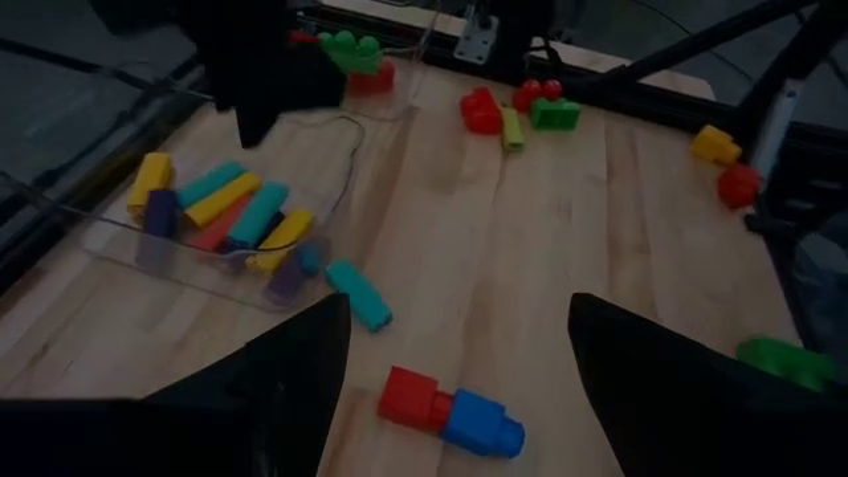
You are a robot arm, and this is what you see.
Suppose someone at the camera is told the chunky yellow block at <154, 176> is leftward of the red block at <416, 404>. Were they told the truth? yes
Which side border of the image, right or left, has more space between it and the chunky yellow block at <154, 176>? right
